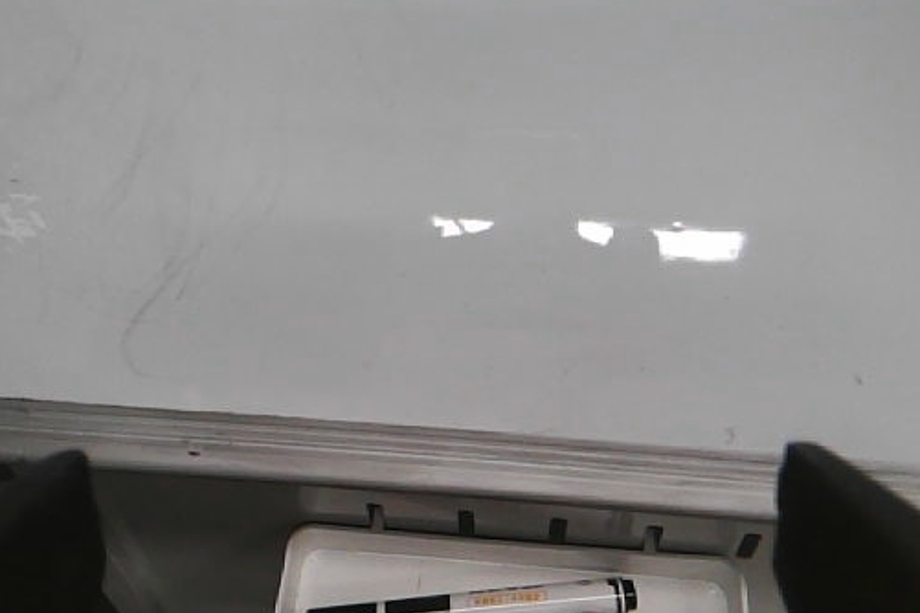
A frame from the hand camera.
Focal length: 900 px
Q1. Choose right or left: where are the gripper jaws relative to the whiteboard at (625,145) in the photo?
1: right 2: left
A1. 2

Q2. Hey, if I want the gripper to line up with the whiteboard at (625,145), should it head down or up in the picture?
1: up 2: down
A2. 1

